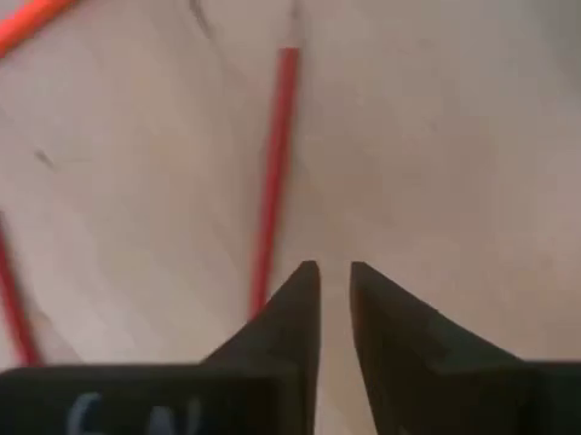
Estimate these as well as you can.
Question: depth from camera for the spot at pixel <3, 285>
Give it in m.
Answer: 0.183

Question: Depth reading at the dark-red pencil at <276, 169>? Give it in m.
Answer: 0.154

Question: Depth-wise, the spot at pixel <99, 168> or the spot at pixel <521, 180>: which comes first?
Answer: spot at pixel <521, 180>

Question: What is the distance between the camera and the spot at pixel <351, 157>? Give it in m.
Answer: 0.149

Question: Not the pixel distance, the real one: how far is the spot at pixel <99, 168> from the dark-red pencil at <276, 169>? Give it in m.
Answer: 0.075

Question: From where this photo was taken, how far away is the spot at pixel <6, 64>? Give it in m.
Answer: 0.160

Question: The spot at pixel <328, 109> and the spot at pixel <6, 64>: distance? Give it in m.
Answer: 0.131

